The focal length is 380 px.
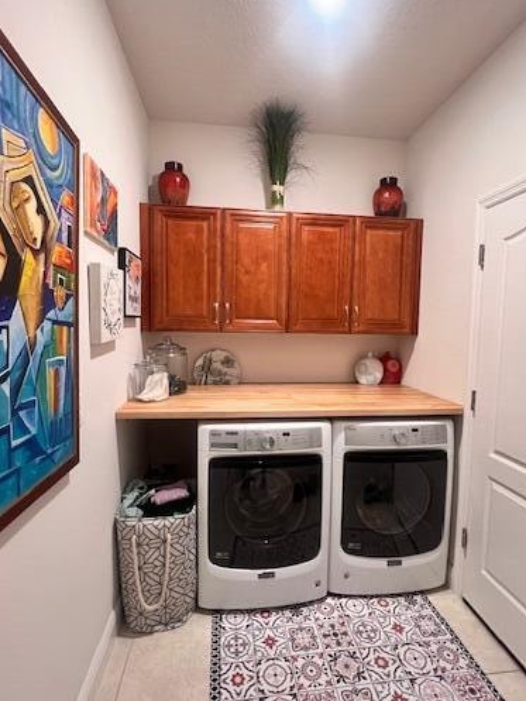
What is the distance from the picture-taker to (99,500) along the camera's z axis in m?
1.51

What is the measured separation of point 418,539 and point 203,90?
2.72 metres

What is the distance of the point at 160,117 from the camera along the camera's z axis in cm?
244

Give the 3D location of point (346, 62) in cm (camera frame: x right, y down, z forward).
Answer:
(41, -142, 185)

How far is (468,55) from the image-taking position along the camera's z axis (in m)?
1.78

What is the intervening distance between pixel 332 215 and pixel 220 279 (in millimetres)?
819

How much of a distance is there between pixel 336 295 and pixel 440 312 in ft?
2.08

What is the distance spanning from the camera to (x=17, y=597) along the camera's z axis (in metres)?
0.91

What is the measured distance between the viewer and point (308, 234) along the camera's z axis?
93.8 inches

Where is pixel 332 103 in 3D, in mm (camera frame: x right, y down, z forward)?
(412, -1461, 2219)

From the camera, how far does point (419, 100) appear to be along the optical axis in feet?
7.07

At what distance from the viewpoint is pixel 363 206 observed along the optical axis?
2.66 meters

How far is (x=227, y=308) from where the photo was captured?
236 cm

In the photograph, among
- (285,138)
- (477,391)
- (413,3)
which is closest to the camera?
(413,3)

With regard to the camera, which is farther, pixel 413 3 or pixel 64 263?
pixel 413 3

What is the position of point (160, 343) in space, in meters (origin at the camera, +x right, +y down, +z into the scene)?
(-0.70, -0.05, 2.57)

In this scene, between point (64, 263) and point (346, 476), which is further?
point (346, 476)

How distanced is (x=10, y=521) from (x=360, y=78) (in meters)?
2.40

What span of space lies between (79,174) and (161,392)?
43.3 inches

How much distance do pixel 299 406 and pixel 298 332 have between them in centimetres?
65

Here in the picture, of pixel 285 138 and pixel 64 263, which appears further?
pixel 285 138

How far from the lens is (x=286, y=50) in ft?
5.84

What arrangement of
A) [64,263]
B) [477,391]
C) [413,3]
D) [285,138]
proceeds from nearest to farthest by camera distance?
[64,263], [413,3], [477,391], [285,138]
